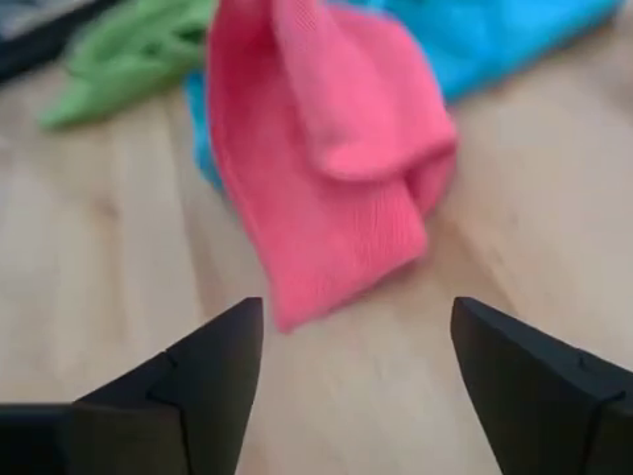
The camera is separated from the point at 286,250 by 0.227 m.
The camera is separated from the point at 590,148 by 0.230 m.
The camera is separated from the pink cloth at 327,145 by 0.206 m.
